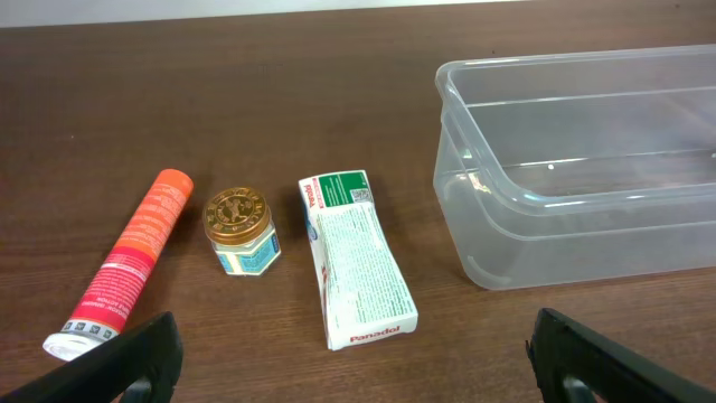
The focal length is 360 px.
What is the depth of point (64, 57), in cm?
45.8
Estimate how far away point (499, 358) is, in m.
0.215
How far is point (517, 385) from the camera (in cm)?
20.5
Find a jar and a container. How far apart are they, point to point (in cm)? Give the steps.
Jar: pixel (239, 228), depth: about 21.6 cm
Container: pixel (575, 178), depth: about 31.3 cm
Difference across the image: about 26.1 cm
Depth difference = 31.3 - 21.6 = 9.7 cm
Distance = sqrt(difference across the image^2 + depth difference^2) = sqrt(26.1^2 + 9.7^2) = 27.8 cm
